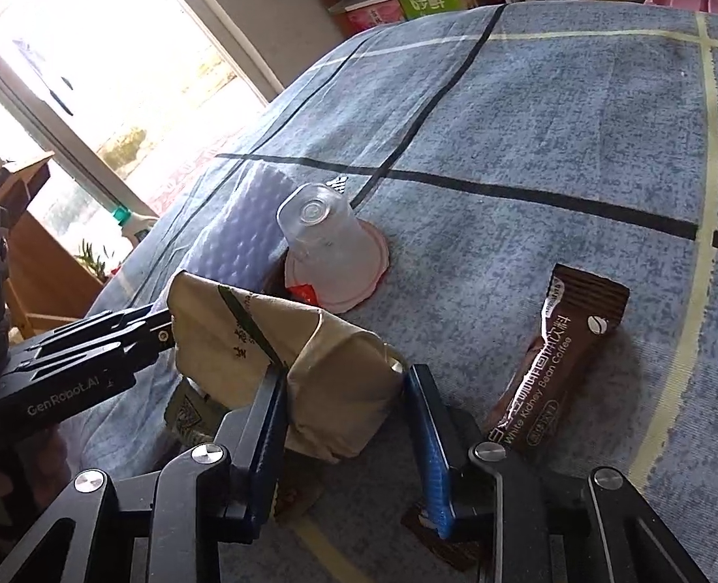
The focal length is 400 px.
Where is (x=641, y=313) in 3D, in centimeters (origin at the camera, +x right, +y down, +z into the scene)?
(8.8, 0.7, 10.2)

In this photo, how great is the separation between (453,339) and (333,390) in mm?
47

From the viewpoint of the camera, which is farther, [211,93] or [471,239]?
[211,93]

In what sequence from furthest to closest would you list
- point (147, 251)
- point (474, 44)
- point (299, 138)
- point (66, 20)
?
1. point (66, 20)
2. point (147, 251)
3. point (299, 138)
4. point (474, 44)

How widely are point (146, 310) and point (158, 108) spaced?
3.400m

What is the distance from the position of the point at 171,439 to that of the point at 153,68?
3.451m

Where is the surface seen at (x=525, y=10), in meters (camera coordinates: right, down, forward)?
(0.136, -0.221, 0.241)

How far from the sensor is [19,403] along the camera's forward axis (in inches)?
4.04

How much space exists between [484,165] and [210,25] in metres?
1.279

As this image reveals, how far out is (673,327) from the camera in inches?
3.69

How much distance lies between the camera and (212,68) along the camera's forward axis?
2828 mm

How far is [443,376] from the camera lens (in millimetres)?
130

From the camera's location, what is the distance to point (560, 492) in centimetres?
6.9

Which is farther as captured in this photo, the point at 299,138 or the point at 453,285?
the point at 299,138

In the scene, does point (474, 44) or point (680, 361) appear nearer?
point (680, 361)

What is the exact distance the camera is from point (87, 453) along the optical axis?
19.7 cm

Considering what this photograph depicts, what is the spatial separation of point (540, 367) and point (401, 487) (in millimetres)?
56

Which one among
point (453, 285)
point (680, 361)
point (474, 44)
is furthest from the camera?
point (474, 44)

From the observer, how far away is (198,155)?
7.438 ft

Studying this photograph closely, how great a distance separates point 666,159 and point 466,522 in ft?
0.510

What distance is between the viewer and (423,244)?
0.550ft

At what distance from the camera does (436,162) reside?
19.7 cm

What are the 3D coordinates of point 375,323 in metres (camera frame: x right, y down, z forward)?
(0.007, 0.013, 0.158)
